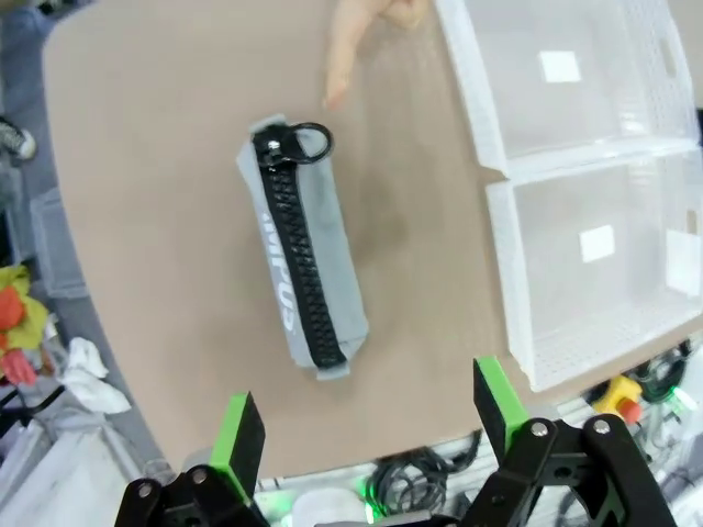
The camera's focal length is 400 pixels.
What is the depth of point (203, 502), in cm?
9.0
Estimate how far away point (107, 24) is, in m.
0.306
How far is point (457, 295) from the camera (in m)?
0.412
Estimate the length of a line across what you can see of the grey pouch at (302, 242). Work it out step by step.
Real size ≈ 23.0 cm
Endpoints: (278, 115), (328, 379)
Apparent size = sqrt((328 - 278)^2 + (379 - 115)^2) = 269 px
